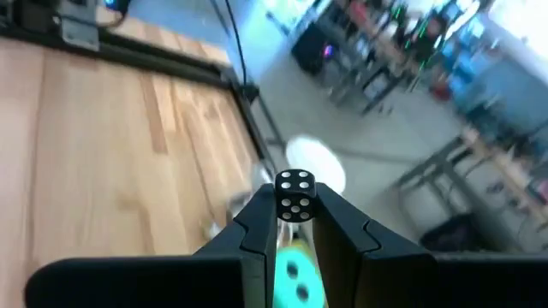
As for the teal die seen at x=294, y=274 and the small black die seen at x=294, y=192, the farther away is the teal die.
As for the surface at x=127, y=162 and the surface at x=366, y=121, the farther away is the surface at x=366, y=121.
As for the surface at x=182, y=83 and the surface at x=523, y=97, the farther away is the surface at x=523, y=97.
As for the surface at x=371, y=126 and the surface at x=178, y=26, the farther away is the surface at x=371, y=126.
The camera sees the surface at x=386, y=48 at a depth of 11.2 feet.
